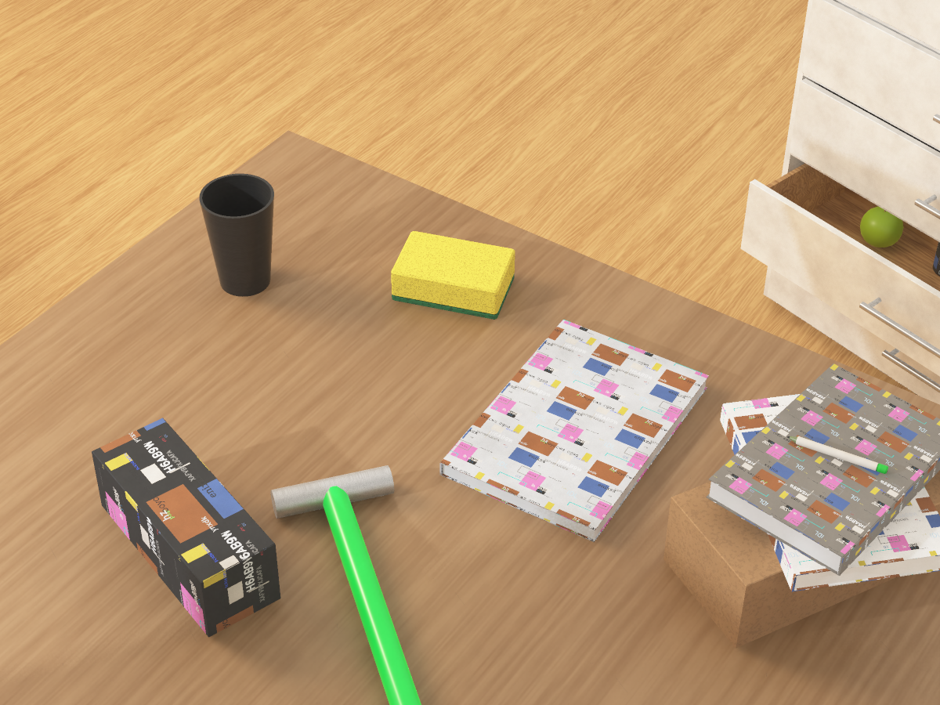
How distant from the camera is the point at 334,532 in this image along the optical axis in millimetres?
1582

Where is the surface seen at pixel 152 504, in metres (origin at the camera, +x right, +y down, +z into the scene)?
(-0.275, 0.131, 1.533)

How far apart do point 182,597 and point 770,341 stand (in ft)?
2.160

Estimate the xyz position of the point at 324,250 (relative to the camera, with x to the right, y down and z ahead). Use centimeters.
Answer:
(-15.7, -11.0, 191.2)

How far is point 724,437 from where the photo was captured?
1702mm

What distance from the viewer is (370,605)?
151.0cm

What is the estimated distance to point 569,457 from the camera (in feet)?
5.435

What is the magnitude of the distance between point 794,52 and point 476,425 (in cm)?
220.4

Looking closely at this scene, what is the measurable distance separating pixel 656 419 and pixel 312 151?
0.585m

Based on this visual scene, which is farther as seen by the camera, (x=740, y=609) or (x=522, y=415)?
(x=522, y=415)

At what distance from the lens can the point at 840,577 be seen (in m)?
1.455

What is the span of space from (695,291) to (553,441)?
57.76 inches

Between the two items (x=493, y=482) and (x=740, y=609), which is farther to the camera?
(x=493, y=482)

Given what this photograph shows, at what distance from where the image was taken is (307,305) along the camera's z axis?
72.60 inches

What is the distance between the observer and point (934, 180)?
8.683 ft

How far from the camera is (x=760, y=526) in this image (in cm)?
147.6

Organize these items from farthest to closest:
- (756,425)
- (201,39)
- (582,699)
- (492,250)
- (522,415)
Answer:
(201,39) → (492,250) → (522,415) → (756,425) → (582,699)

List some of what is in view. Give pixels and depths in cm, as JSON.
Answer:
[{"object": "cup", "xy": [240, 231], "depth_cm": 178.4}, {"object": "pen", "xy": [840, 454], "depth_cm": 150.1}]
